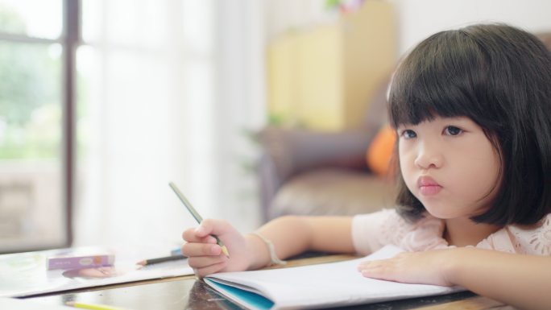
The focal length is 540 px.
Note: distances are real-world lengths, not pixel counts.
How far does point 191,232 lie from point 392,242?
0.34 m

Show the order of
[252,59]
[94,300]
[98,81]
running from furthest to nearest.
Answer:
1. [252,59]
2. [98,81]
3. [94,300]

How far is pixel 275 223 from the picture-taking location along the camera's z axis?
0.86 m

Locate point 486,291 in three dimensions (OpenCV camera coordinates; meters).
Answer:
(0.22, 0.14, 0.56)

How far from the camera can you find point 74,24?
2752mm

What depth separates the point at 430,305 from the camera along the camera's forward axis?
1.80 ft

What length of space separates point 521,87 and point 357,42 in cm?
224

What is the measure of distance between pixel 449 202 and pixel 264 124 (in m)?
2.65

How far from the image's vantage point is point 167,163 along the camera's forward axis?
116 inches

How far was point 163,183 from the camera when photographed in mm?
2943

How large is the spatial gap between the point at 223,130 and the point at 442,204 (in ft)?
8.53

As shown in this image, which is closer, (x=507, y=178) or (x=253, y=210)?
(x=507, y=178)

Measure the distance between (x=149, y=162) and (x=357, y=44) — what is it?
50.6 inches

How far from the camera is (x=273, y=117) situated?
9.94 feet

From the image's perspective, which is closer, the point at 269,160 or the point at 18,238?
the point at 269,160

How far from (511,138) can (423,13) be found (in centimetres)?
221

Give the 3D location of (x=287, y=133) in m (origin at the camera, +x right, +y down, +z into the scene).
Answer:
(0.05, -0.09, 2.20)

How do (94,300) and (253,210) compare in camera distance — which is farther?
(253,210)

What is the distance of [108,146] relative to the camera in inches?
109

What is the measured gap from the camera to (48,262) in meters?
0.74

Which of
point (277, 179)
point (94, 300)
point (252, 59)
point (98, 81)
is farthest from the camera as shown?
point (252, 59)

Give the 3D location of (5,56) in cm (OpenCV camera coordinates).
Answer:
(-142, -52, 281)

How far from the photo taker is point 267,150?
2.20 metres
